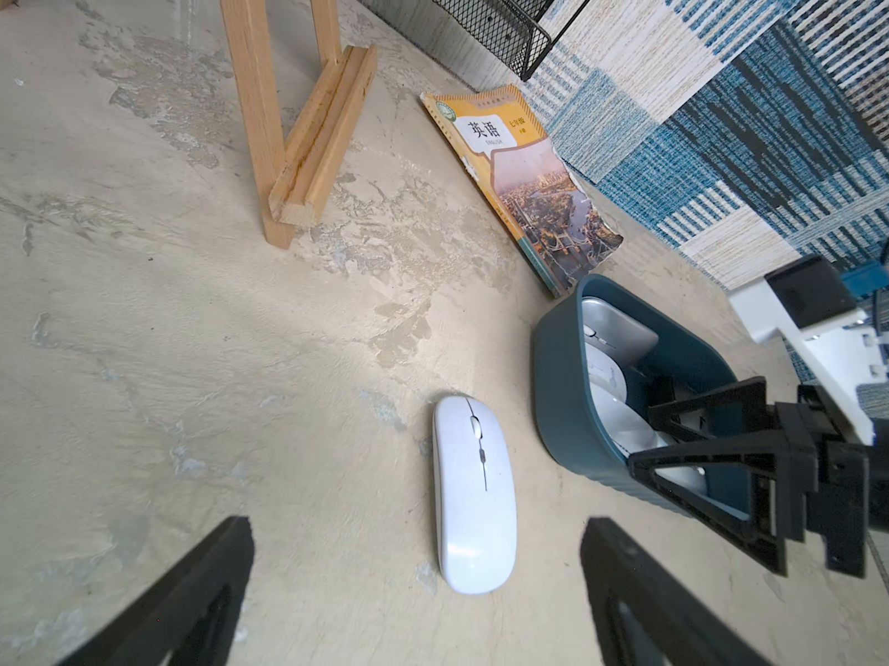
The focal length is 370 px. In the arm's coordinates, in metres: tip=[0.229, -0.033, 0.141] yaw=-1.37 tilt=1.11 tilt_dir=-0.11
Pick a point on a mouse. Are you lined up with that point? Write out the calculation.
Mouse: at (470, 459)
Where the gripper would land, going straight down: (295, 551)
Error right in the image ≈ 0.092 m
Error up in the image ≈ 0.047 m
Image right, in the arm's axes = (cos(yaw), sin(yaw)) = (cos(-1.37), sin(-1.37)) = (0.199, -0.980)
Image up, in the arm's axes = (-sin(yaw), cos(yaw)) = (0.980, 0.199)
Move = error right × image right + error up × image up = 0.092 × (0.199, -0.980) + 0.047 × (0.980, 0.199) = (0.064, -0.081) m
Target = tip + move = (0.229, -0.033) + (0.064, -0.081) = (0.293, -0.114) m
Length of the move = √(0.064² + (-0.081)²) = 0.103 m
Lined up (within 0.02 m)? 0.103 ≥ 0.02, so no
